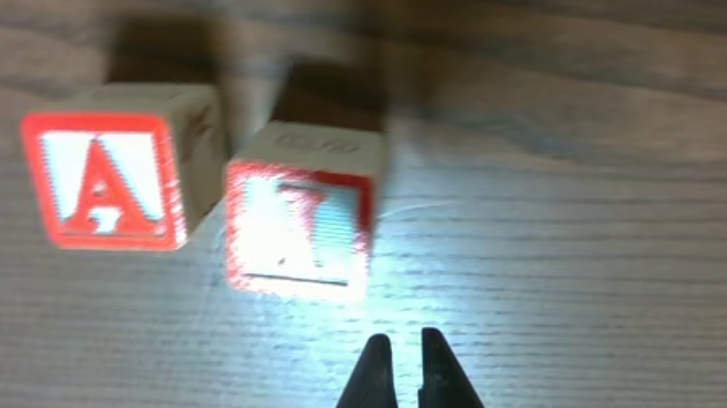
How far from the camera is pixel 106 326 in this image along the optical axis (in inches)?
6.28

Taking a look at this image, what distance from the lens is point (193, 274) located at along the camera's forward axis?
0.15 metres

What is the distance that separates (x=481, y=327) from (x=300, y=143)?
76 millimetres

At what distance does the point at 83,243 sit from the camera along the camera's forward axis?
0.11m

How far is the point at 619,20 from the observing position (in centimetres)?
11.5

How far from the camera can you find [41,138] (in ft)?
0.34

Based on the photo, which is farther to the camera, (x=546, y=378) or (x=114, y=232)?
(x=546, y=378)

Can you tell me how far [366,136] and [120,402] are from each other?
0.391 feet

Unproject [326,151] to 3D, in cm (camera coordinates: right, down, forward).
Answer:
(-0.8, -1.1, 11.3)

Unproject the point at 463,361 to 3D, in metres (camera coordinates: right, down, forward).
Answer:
(0.030, 0.046, 0.154)

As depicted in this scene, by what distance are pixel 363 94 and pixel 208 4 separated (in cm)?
4.1

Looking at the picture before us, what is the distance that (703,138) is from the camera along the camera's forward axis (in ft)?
0.40

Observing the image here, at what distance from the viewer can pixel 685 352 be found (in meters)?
0.15

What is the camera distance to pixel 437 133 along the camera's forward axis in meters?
0.13

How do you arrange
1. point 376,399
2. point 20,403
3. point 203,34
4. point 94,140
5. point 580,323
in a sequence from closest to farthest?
point 376,399 → point 94,140 → point 203,34 → point 580,323 → point 20,403

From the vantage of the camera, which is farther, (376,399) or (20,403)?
(20,403)

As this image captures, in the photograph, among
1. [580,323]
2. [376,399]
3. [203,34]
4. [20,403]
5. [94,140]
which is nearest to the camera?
[376,399]

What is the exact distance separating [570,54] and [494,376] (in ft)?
0.31

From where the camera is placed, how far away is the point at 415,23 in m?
0.12

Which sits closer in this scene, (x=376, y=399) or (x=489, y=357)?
(x=376, y=399)

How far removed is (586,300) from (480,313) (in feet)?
0.10

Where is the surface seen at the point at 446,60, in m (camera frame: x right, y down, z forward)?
(0.020, -0.034, 0.121)

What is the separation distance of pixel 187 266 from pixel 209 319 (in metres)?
0.02
